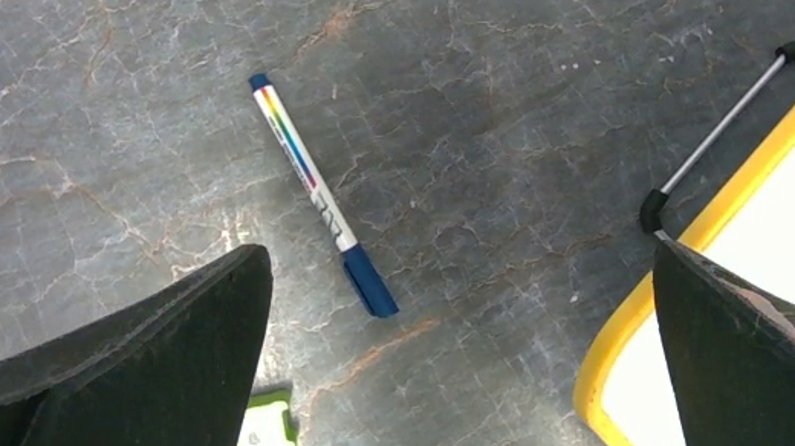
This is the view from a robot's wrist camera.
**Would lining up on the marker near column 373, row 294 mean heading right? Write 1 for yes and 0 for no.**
0

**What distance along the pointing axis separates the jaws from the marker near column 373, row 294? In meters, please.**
0.090 m

